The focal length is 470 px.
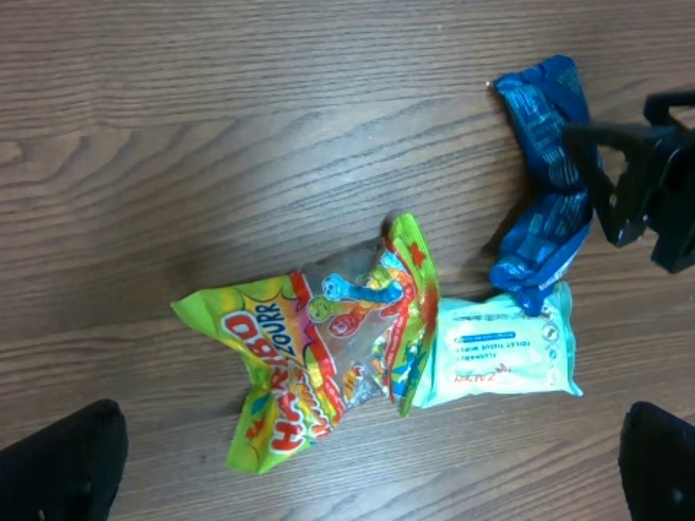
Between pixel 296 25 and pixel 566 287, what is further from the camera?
pixel 566 287

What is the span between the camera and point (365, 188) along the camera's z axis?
33.1cm

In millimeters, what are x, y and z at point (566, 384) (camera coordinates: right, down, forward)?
(161, 91, 336)

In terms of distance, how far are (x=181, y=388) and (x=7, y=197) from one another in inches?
6.42

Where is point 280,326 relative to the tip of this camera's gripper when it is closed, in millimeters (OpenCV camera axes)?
(-43, 5, 188)

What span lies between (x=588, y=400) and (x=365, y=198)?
0.824 feet

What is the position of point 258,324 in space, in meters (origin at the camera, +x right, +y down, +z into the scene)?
(-0.053, 0.039, 0.285)

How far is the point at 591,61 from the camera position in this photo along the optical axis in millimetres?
344

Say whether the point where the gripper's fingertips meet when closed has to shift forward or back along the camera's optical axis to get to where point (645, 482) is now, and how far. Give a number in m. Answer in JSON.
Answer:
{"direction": "back", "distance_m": 0.020}

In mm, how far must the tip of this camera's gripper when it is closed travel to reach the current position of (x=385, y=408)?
271

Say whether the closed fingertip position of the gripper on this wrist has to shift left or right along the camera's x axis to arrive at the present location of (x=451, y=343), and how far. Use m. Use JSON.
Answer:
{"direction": "right", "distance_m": 0.068}

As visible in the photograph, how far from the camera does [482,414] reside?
1.204 feet

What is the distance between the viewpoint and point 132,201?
0.310 metres

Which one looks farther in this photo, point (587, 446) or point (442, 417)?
point (587, 446)

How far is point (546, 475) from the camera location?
384 millimetres

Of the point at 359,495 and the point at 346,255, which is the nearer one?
the point at 346,255

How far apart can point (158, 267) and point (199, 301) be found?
0.164 feet

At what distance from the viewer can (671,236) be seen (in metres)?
0.223

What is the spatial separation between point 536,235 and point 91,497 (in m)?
0.303

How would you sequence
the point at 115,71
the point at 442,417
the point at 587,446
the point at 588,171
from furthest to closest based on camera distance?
1. the point at 587,446
2. the point at 442,417
3. the point at 115,71
4. the point at 588,171

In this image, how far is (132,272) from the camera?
315mm

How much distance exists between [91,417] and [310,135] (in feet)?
0.855

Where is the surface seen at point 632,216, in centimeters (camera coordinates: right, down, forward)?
(14.6, -2.3, 23.4)

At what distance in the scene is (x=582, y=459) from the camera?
387 millimetres

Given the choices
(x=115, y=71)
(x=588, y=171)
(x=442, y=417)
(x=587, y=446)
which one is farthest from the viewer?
(x=587, y=446)

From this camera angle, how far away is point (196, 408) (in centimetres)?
33.2

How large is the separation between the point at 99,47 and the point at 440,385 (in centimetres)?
31.0
